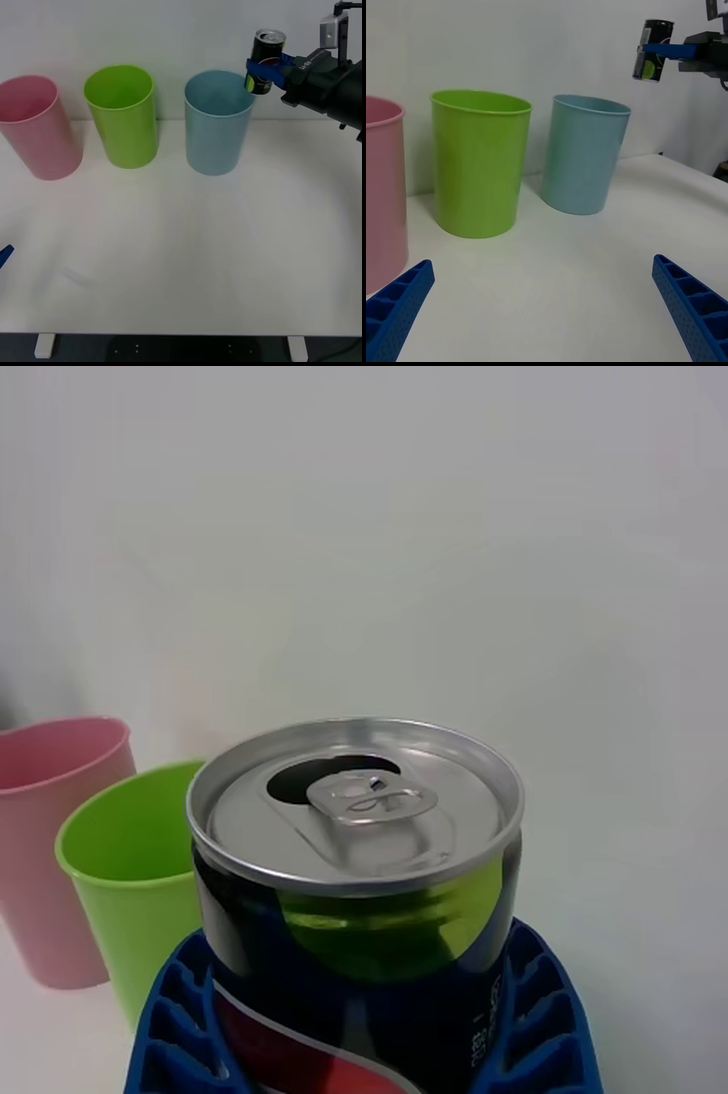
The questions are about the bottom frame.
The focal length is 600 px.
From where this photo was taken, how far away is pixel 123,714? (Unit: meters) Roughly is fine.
0.75 m
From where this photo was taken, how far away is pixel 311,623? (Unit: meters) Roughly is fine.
0.42 m
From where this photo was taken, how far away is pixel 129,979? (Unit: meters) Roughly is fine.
0.39 m
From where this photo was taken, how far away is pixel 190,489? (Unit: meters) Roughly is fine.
0.48 m
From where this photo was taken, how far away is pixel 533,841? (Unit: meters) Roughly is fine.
0.34 m
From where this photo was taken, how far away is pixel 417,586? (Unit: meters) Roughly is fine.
0.34 m
